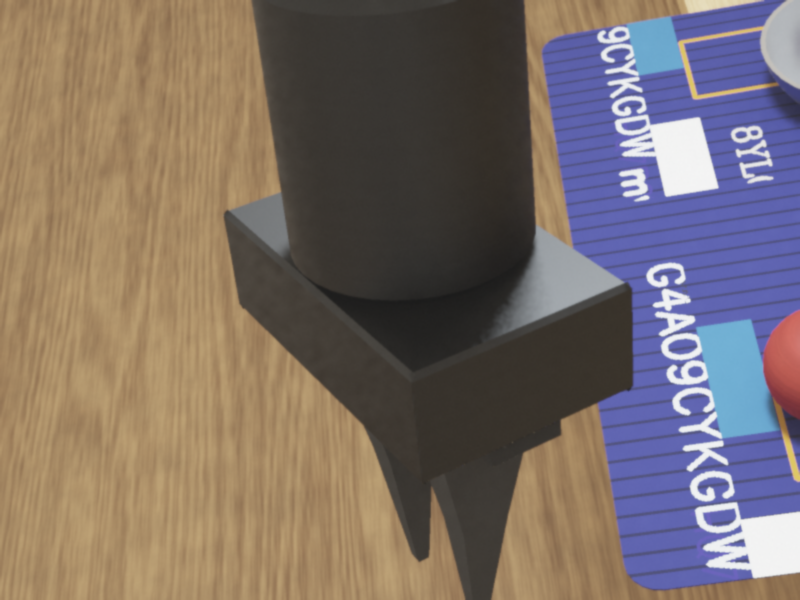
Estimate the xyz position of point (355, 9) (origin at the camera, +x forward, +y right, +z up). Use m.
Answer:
(0.301, -0.009, 0.059)

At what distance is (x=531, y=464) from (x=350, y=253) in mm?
1427

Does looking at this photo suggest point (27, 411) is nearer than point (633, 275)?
No

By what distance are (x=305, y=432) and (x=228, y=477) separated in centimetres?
10.9

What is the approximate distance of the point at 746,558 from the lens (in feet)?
2.409

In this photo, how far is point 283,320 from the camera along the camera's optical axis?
1.230ft

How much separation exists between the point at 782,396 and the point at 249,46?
1.757 metres

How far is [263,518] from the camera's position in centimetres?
175.7

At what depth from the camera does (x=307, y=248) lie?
342 mm

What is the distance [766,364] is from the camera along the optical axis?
76.6cm

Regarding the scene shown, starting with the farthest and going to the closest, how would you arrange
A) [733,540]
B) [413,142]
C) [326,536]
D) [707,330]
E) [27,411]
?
[27,411], [326,536], [707,330], [733,540], [413,142]

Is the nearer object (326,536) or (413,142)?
(413,142)

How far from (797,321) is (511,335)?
46.8 cm

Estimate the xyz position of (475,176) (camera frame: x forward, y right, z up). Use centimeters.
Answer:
(32.4, 1.6, 2.7)

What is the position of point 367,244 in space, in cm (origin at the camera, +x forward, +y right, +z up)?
(33.0, -0.7, 1.2)

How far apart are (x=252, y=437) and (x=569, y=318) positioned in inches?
60.47

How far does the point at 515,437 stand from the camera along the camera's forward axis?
340mm

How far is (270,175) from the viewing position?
2.173 meters

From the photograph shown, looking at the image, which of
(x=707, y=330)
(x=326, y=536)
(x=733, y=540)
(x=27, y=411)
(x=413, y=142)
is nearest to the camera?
(x=413, y=142)

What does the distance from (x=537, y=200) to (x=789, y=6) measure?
3.557ft

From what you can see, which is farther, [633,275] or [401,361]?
[633,275]

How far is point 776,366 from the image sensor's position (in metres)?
0.756

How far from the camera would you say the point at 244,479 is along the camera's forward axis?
1801 mm
